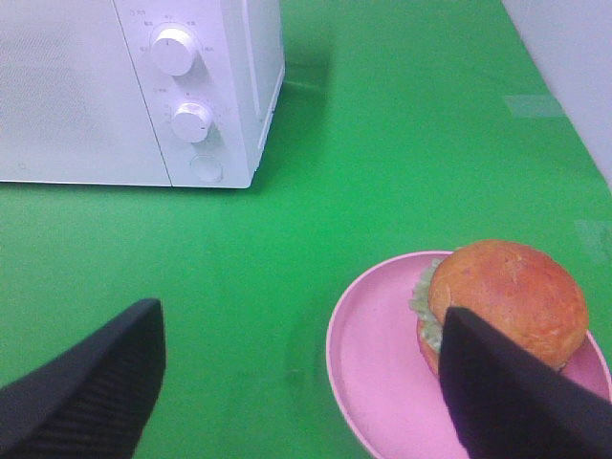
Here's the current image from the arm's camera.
Is the pink plate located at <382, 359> to the gripper's left or to its right? Reply in plain English. Answer: Confirmed: right.
In this wrist-cam shot, is the burger on the left or the right side of the fingers? Reply in plain English. Answer: Confirmed: right.
how far do the fingers have to go forward to get to the pink plate
Answer in cm. Round it. Reply in plain English. Answer: Approximately 22 cm.
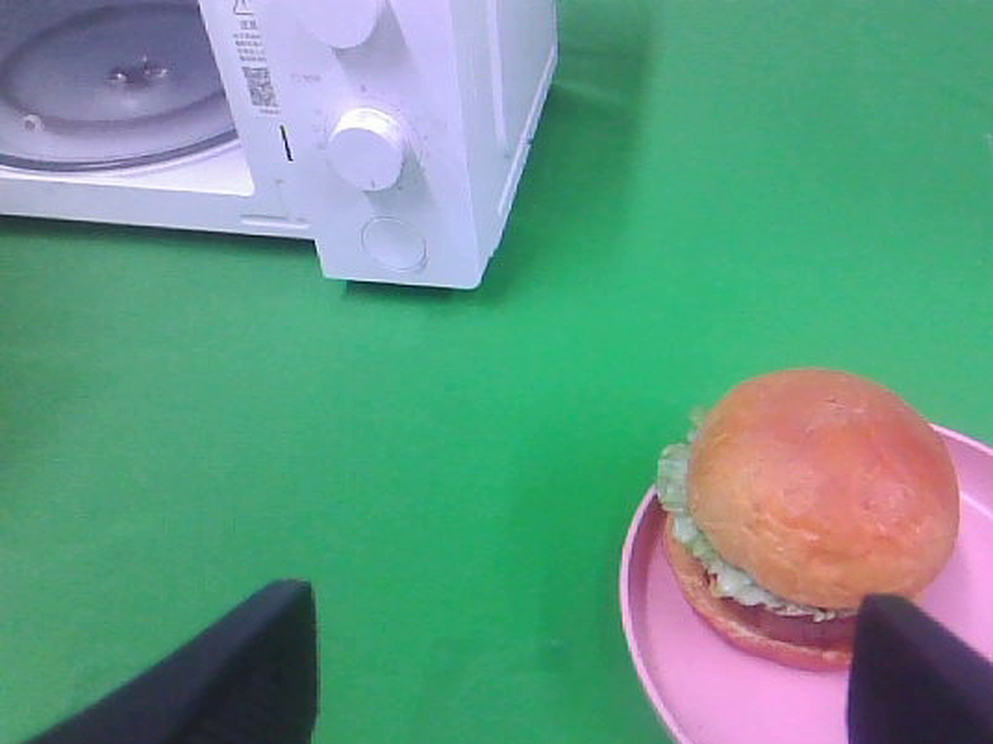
Is the burger located at <816, 489> to the gripper's left or to its right? Reply in plain English. Answer: Confirmed: right.
how far do the fingers have to go forward to get to the burger located at <816, 489>
Answer in cm. Round it. Reply in plain English. Answer: Approximately 18 cm.
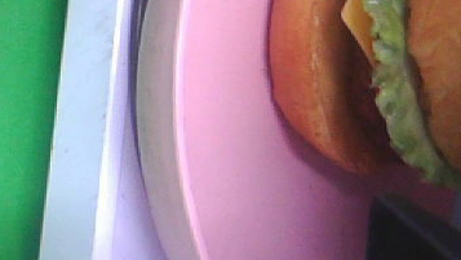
Is the pink plate located at <240, 184> to the gripper's left or to its right? Reply in plain English. Answer: Confirmed: right.
how far do the fingers have to go forward to get to the pink plate located at <240, 184>
Answer in cm. Round it. Reply in plain English. Answer: Approximately 11 cm.
